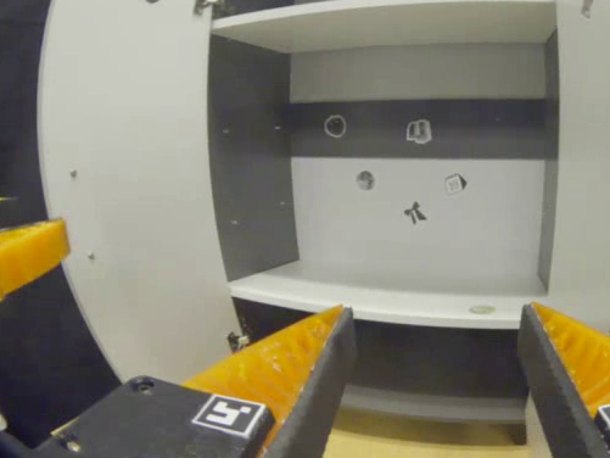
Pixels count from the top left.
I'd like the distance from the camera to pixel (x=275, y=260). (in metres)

About 0.823 metres.

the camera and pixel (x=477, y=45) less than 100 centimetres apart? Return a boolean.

True

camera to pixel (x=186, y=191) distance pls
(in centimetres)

55.6 centimetres or so.

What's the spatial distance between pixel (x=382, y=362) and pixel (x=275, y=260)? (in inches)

Estimated: 12.4 inches.

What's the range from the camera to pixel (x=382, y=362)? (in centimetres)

Pixel (x=382, y=362) sits about 73.3 centimetres away.

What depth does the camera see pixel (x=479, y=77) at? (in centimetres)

It's roughly 58.7 centimetres from the lens.

